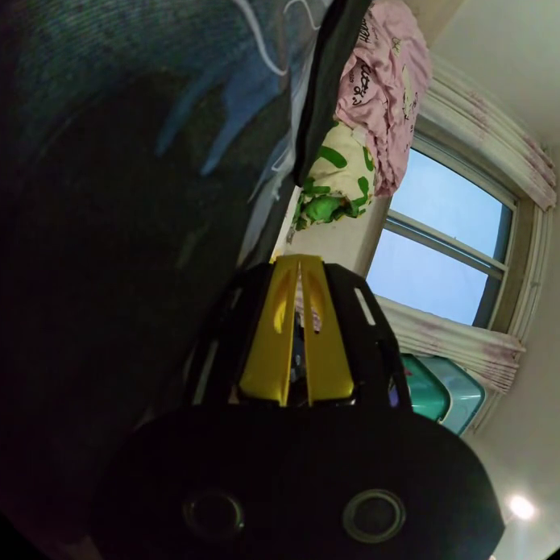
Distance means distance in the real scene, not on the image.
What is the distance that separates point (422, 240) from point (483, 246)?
782mm

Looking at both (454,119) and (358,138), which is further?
(454,119)

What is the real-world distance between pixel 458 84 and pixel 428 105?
1.805 feet

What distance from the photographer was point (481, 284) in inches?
64.57

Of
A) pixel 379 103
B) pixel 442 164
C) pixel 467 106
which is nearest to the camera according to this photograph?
pixel 379 103

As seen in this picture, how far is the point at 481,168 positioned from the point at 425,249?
1.122 metres

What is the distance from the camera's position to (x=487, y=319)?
1.636 meters

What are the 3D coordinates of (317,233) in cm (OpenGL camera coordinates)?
(25.7, 31.6, -149.7)

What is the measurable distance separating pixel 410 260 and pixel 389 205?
0.506 metres

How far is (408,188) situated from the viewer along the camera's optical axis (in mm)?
1626

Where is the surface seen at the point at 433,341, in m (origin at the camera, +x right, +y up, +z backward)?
(1.069, -0.467, -1.355)

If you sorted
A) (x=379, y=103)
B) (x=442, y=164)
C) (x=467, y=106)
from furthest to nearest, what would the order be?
(x=442, y=164) > (x=467, y=106) > (x=379, y=103)

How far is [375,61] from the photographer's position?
0.457 m

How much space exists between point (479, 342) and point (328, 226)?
5.017 ft

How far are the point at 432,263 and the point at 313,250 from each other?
3.542ft

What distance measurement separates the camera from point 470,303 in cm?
166.2

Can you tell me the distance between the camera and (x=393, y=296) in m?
1.685

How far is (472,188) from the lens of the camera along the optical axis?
158.3cm

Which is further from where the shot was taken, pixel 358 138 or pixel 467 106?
pixel 467 106

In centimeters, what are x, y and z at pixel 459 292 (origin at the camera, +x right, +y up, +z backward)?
(162.6, -16.7, -166.1)

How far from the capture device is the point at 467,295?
1658 millimetres

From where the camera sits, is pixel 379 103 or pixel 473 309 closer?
pixel 379 103

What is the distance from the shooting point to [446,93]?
1.083 metres
